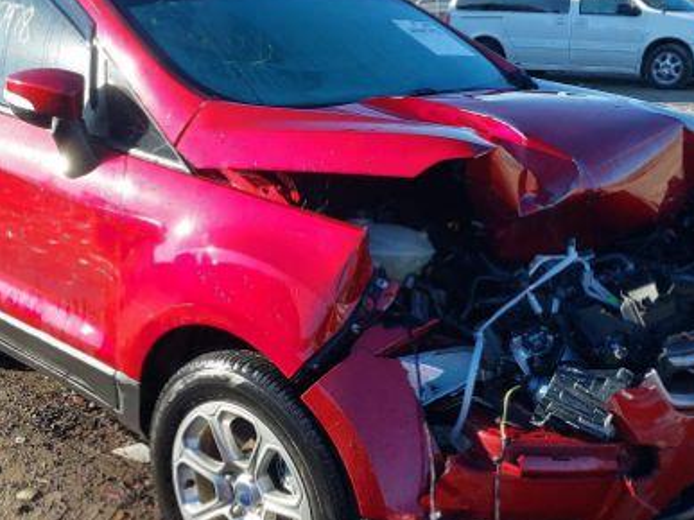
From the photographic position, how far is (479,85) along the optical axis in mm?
3594

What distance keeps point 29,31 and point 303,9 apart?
1020 millimetres

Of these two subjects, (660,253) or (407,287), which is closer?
(407,287)

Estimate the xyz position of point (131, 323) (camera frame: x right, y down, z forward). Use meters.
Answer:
(-0.64, 0.19, 2.75)

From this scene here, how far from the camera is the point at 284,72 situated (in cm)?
314

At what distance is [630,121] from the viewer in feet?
9.80

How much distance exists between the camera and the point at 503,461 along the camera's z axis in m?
2.17

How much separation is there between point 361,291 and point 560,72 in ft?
47.3

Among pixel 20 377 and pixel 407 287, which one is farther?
pixel 20 377

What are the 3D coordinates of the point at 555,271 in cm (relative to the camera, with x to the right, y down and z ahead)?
(56, 3, 255)

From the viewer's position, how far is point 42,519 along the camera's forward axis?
3137 mm

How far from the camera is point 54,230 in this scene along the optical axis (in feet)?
9.77

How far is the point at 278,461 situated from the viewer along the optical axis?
8.25ft

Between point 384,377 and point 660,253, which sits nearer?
point 384,377

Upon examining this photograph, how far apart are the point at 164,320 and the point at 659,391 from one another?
132 centimetres

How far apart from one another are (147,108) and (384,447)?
1.25 m

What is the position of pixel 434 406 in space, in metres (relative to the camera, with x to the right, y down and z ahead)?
(0.22, 0.36, 2.33)

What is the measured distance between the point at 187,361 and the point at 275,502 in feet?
1.74

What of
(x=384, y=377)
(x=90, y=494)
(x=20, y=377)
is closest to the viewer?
(x=384, y=377)

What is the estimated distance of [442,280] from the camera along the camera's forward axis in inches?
104

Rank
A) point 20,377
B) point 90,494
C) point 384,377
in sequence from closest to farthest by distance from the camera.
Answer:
point 384,377
point 90,494
point 20,377

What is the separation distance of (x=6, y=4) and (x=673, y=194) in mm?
2430

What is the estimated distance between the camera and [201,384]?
99.8 inches
